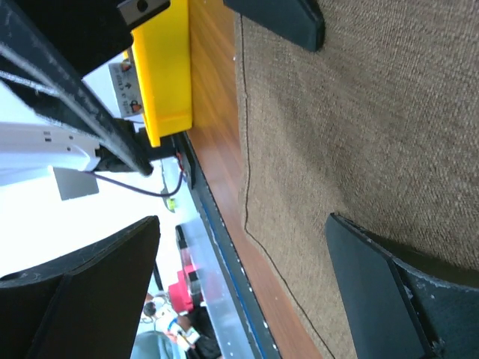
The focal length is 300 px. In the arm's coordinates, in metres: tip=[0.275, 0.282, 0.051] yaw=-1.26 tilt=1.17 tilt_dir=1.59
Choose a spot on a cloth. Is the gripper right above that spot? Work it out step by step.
Cloth: at (360, 129)
Spot straight below the gripper: (309, 199)
Error right in the picture ≈ 0.025 m
Error up in the picture ≈ 0.053 m
Picture right, in the arm's axes = (cos(yaw), sin(yaw)) = (cos(-1.26), sin(-1.26)) = (0.306, -0.952)
Picture up, in the arm's axes = (-sin(yaw), cos(yaw)) = (0.952, 0.306)
Move = error right · picture right + error up · picture up = 0.025 · (0.306, -0.952) + 0.053 · (0.952, 0.306) = (0.058, -0.008) m
New position = tip + move = (0.275, 0.282) + (0.058, -0.008) = (0.333, 0.274) m
Distance to move = √(0.058² + (-0.008)²) = 0.059 m
Lined up (within 0.02 m)? 0.059 ≥ 0.02, so no
